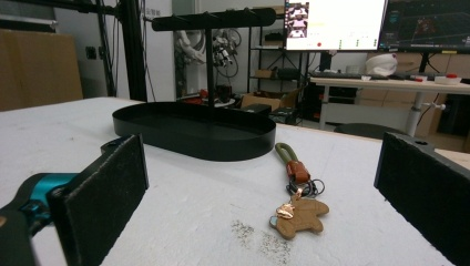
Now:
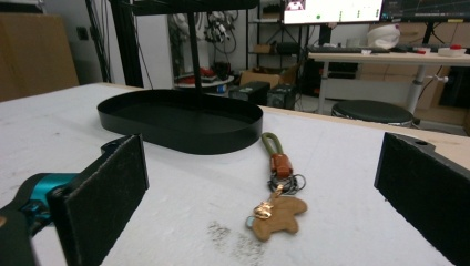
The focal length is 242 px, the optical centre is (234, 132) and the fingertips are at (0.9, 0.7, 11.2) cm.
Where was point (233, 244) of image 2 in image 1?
[258, 241]
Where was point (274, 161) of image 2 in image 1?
[291, 167]
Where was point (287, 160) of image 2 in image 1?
[304, 167]
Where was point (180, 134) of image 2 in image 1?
[196, 141]
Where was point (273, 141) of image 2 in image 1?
[286, 150]
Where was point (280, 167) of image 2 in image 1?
[298, 172]
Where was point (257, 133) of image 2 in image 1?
[270, 143]
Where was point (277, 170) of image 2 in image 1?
[295, 175]
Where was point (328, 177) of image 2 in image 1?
[345, 184]
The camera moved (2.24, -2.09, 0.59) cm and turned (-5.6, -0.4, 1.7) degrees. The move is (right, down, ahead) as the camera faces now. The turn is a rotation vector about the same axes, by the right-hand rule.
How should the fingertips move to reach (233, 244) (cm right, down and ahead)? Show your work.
Same point in image 1: (258, 241)
Lens distortion: small
Corrected for the turn = (258, 241) rotated by (5.6, 0.4, -1.7) degrees = (262, 213)
Parallax in y = 213 - 244 = -31 px
Pixels from centre = 213 - 132 = 81 px
Depth = (focal length * move down - pixels from centre * move ahead) / parallax = (242 * (-2.09) - 81 * 0.59) / (-31) = (-505.78 - 47.79) / (-31) = -553.57 / (-31) = 17.9 cm
Right of the camera = (x - centre x) * depth / focal length = (233 - 234) * 17.9 / 242 = -0.1 cm
Down from the camera = (y - centre y) * depth / focal length = (244 - 132) * 17.9 / 242 = 8.3 cm
From the fingertips = (right, down, depth) - fingertips = (-0.1, 8.3, 17.9) - (0.9, 0.7, 11.2) = (-1.0, 7.6, 6.7) cm
Between the fingers? no
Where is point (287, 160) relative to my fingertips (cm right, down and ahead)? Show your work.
Same point in image 1: (304, 167)
Lens distortion: small
Corrected for the turn = (304, 167) rotated by (5.6, 0.4, -1.7) degrees = (306, 141)
Parallax in x = 306 - 287 = 19 px
Pixels from centre = 306 - 234 = 72 px
Depth = (focal length * move right - pixels from centre * move ahead) / parallax = (242 * 2.24 - 72 * 0.59) / 19 = (542.08 - 42.48) / 19 = 499.6 / 19 = 26.3 cm
Right of the camera = (x - centre x) * depth / focal length = (287 - 234) * 26.3 / 242 = 5.8 cm
Down from the camera = (y - centre y) * depth / focal length = (160 - 132) * 26.3 / 242 = 3.0 cm
From the fingertips = (right, down, depth) - fingertips = (5.8, 3.0, 26.3) - (0.9, 0.7, 11.2) = (4.9, 2.3, 15.1) cm
Between the fingers? no
